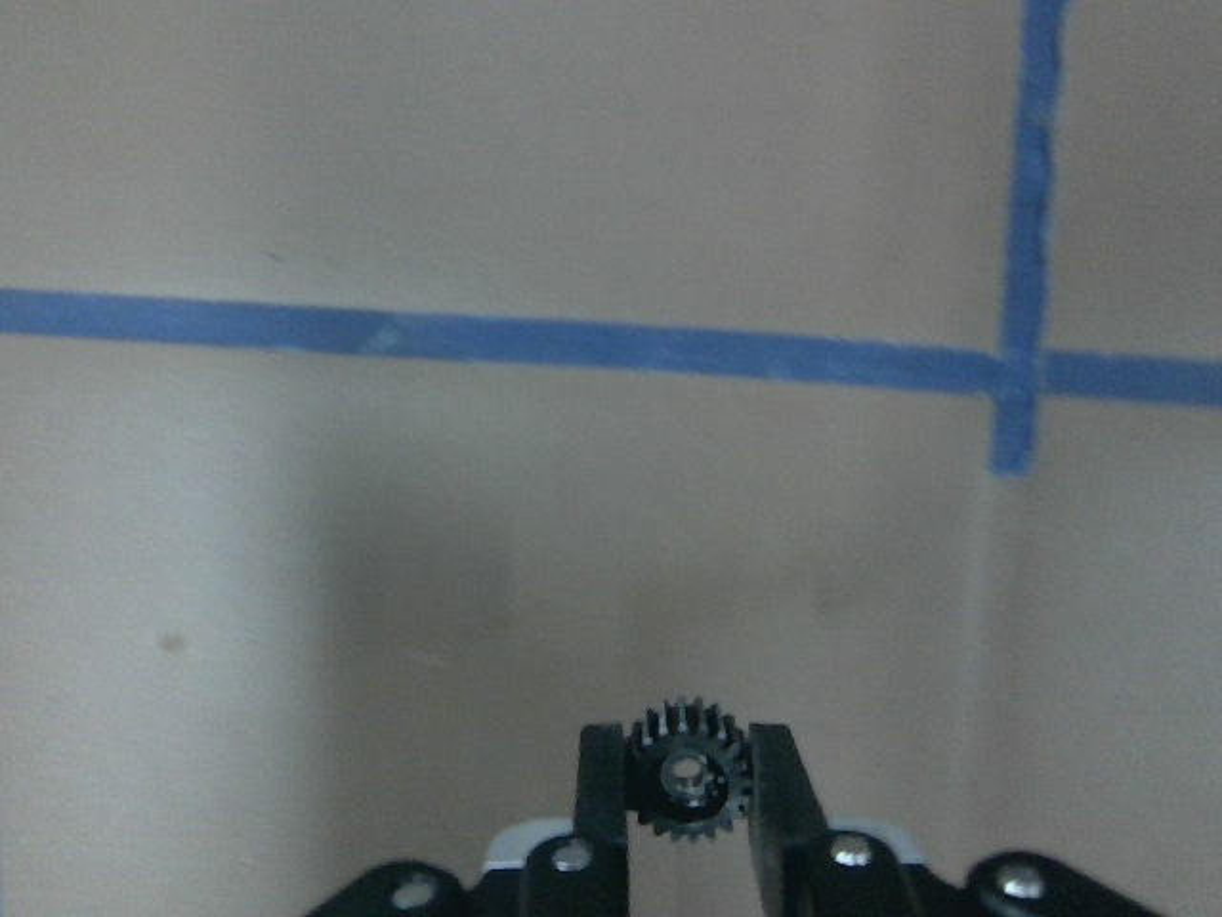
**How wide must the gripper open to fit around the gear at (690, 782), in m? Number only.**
0.02

